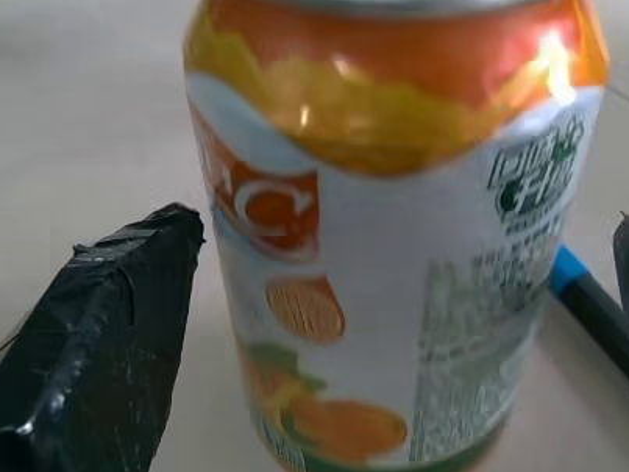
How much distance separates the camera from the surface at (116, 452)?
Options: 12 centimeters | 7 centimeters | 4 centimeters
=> 7 centimeters
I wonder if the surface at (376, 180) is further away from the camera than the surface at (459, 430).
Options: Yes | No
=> No
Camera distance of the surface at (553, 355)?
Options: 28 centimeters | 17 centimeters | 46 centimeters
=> 17 centimeters
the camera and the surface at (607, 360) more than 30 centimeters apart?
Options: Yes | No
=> No
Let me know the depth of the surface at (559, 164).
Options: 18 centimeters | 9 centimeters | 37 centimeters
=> 9 centimeters
